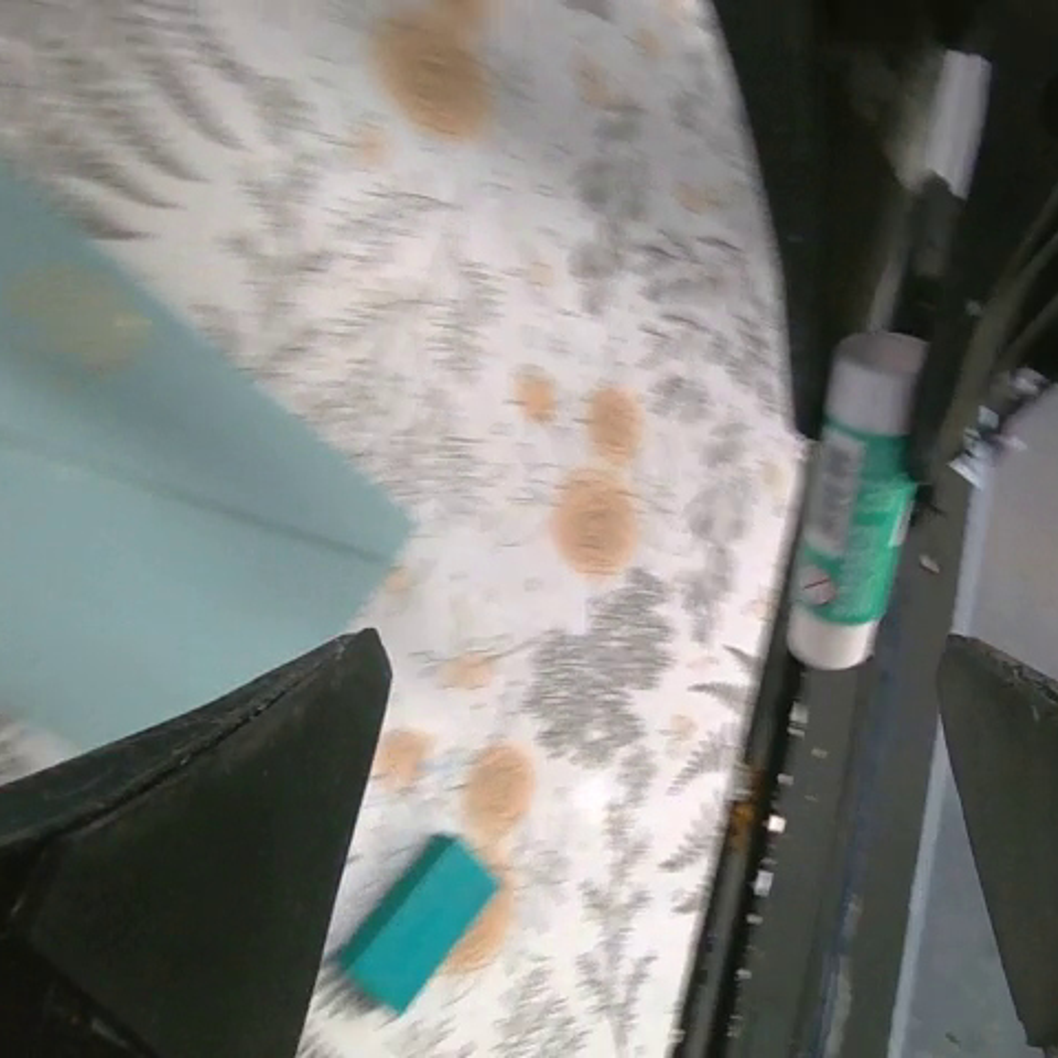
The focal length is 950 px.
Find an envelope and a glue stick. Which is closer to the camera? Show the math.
Envelope: pixel (29, 486), depth ≈ 23.9 cm
Glue stick: pixel (860, 490), depth ≈ 18.4 cm
Comparison: 18.4 < 23.9
Answer: glue stick
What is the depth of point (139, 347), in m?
0.26
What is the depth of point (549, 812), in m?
0.34
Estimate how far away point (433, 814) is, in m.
0.31
